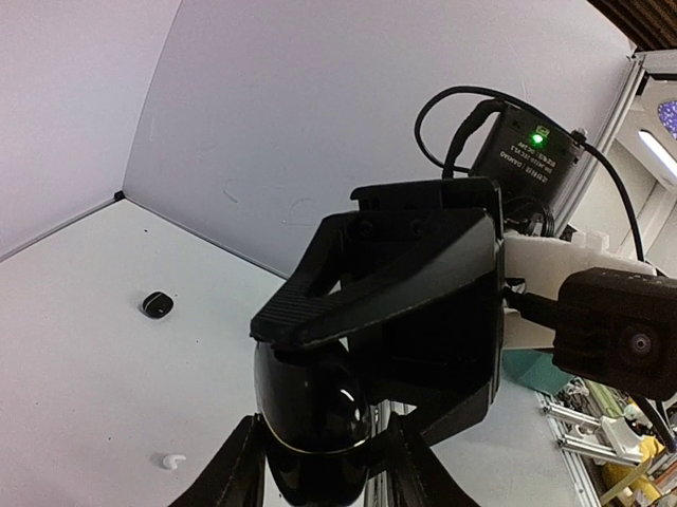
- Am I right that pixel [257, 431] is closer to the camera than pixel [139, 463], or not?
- yes
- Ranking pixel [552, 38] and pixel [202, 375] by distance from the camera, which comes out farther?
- pixel [552, 38]
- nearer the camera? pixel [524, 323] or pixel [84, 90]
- pixel [524, 323]
